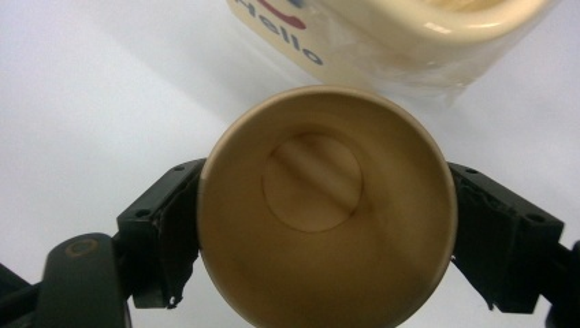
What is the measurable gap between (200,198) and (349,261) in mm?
66

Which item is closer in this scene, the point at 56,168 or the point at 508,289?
the point at 508,289

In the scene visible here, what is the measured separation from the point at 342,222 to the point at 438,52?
9.4cm

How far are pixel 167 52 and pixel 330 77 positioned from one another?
0.128 meters

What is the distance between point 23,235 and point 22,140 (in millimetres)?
76

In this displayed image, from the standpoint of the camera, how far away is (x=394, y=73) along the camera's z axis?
116mm

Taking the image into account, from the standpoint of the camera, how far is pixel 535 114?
227 millimetres

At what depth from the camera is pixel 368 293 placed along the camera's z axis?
91 mm

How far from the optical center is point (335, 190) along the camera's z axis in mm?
158

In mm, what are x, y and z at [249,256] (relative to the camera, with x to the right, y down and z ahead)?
(-13, 30, 97)

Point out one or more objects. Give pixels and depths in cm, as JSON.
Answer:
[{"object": "paper cup", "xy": [326, 205], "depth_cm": 16.0}]

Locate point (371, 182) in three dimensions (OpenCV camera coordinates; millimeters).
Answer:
(38, 9, 139)

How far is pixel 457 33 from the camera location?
0.272 ft

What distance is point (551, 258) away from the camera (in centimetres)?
6.5

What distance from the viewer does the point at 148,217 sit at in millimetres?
64

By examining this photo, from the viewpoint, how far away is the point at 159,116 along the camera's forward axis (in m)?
0.230

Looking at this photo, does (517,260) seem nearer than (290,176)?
Yes

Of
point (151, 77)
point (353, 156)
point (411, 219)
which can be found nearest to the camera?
point (411, 219)
